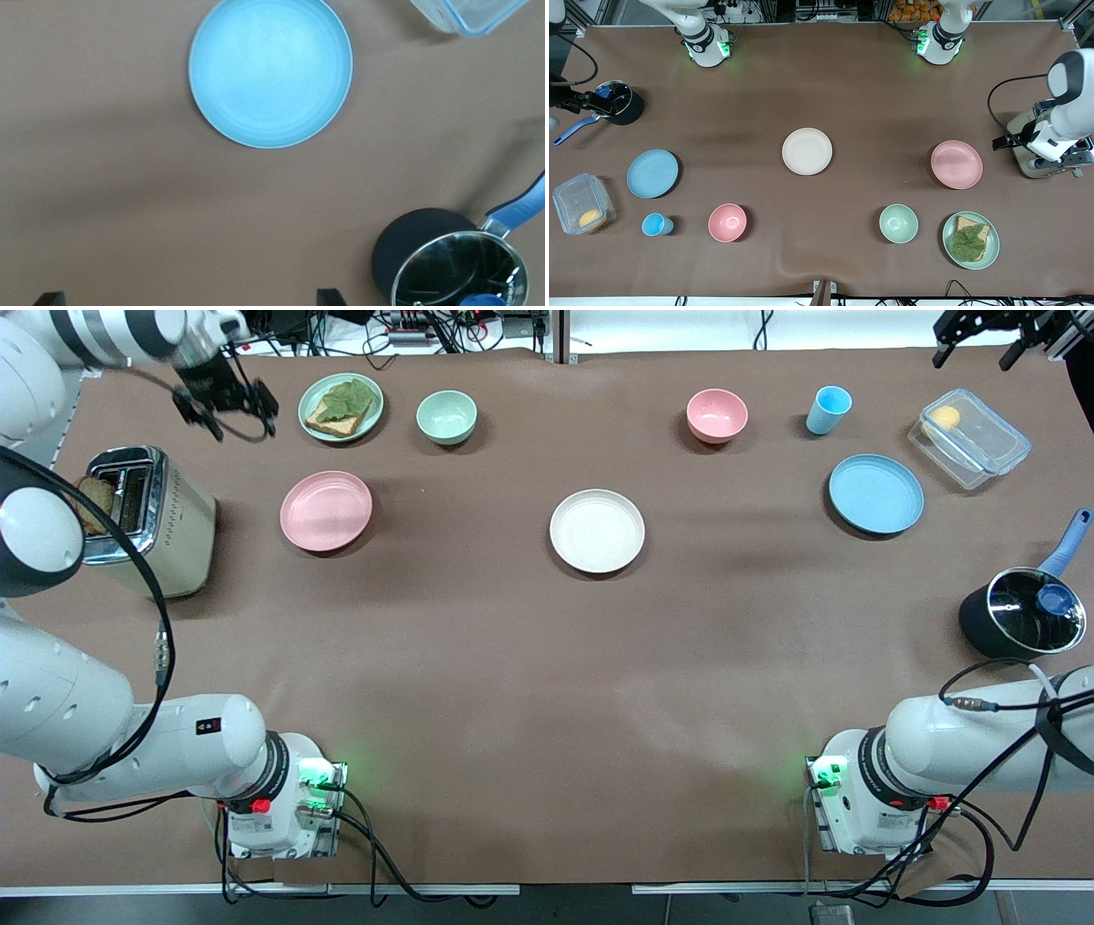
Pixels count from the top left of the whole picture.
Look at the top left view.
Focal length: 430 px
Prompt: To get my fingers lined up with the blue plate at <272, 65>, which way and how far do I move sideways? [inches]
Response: 3.1in right

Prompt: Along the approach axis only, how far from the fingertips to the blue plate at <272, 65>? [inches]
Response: around 15.3in

